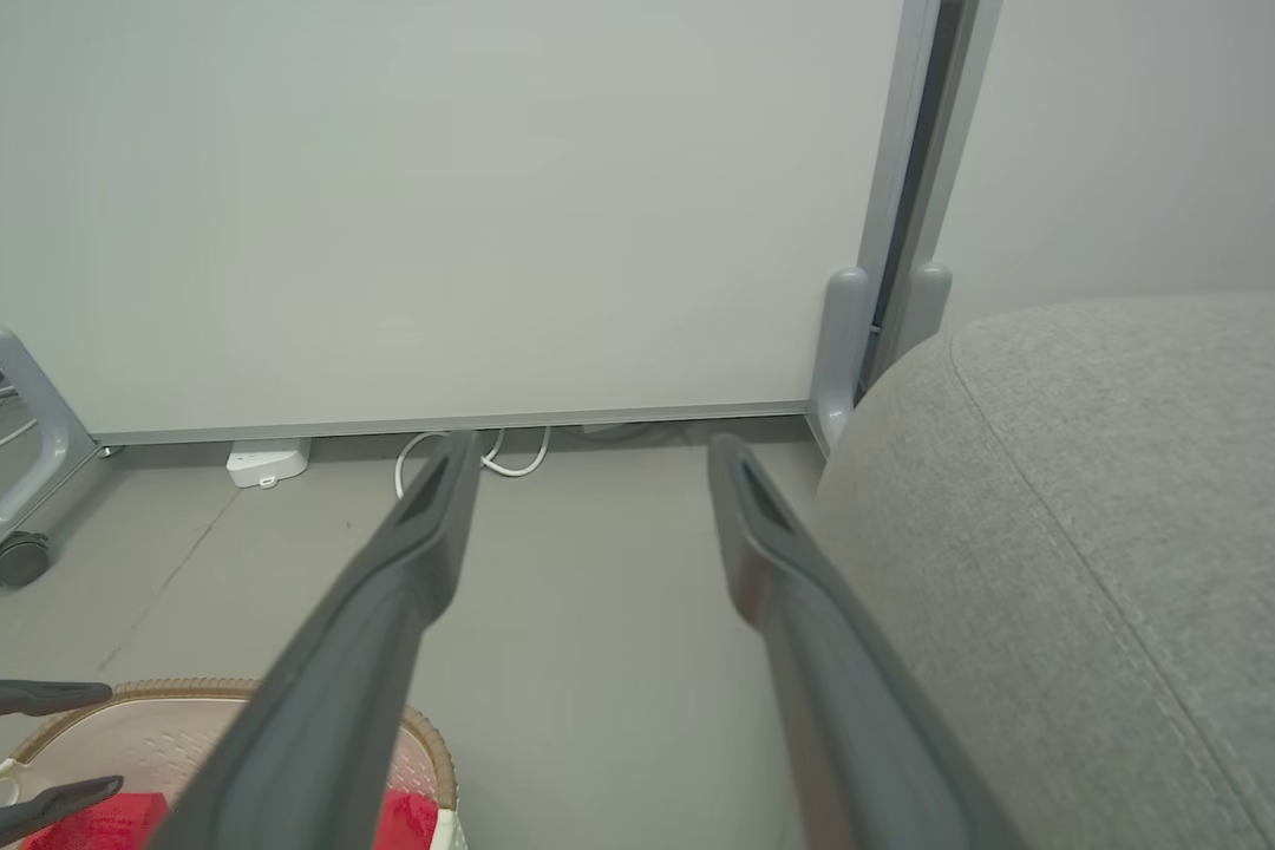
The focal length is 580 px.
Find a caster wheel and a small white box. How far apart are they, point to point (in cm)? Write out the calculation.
Caster wheel: at (18, 562), depth: about 64.0 cm
Small white box: at (265, 462), depth: about 75.0 cm
Offset across the image: about 26.2 cm
Depth offset = 75.0 - 64.0 = 11.0 cm
Straight-line distance = sqrt(offset across the image^2 + depth offset^2) = sqrt(26.2^2 + 11.0^2) = 28.4 cm
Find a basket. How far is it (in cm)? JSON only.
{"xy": [144, 736], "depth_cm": 38.6}
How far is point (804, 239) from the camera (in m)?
0.555
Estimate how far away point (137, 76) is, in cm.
48.1
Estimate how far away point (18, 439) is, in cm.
90.1
